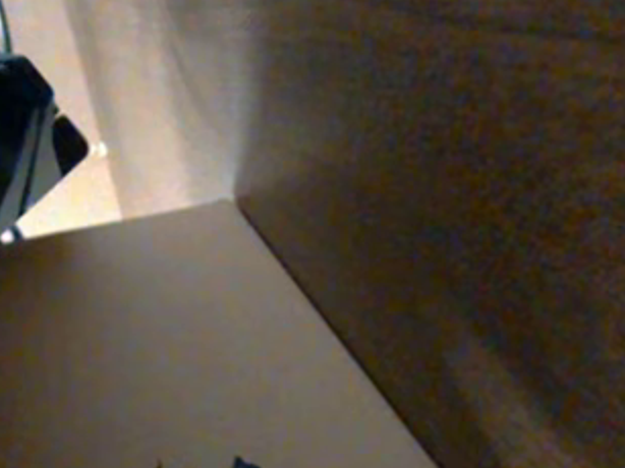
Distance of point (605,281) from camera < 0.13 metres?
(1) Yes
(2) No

(1)

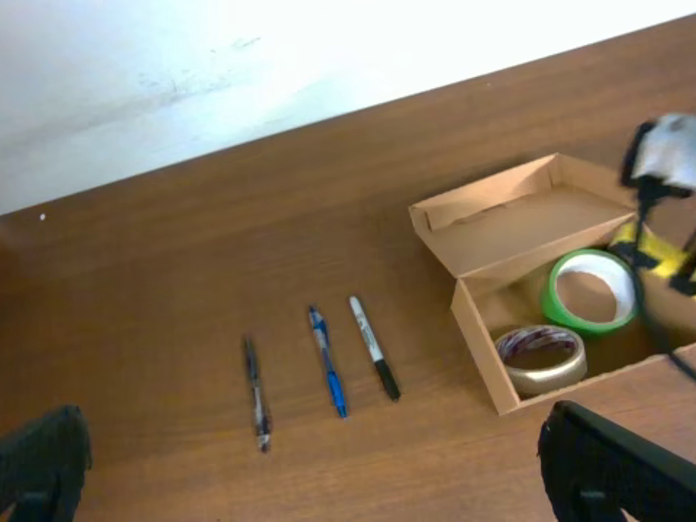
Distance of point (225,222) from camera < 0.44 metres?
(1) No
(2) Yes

(1)

